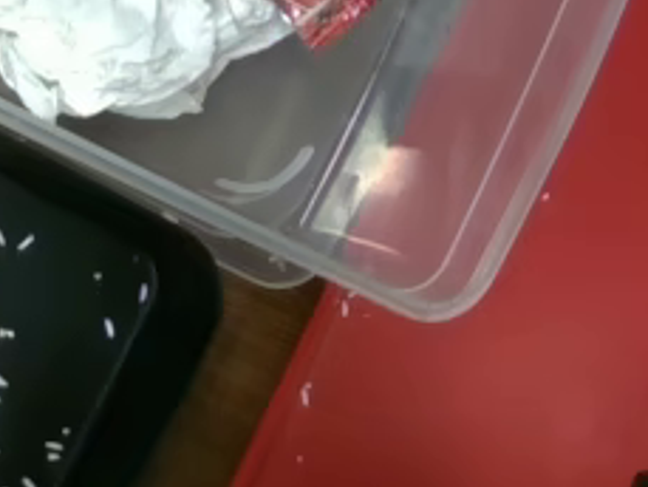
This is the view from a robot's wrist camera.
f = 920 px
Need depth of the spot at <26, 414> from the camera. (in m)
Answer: 0.306 metres
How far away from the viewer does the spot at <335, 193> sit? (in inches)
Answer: 13.4 inches
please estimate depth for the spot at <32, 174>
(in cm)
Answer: 29.4 centimetres
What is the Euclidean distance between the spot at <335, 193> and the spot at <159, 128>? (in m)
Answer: 0.069 metres
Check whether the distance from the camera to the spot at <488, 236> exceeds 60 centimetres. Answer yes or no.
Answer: no
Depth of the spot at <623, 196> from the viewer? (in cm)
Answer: 40.5 centimetres
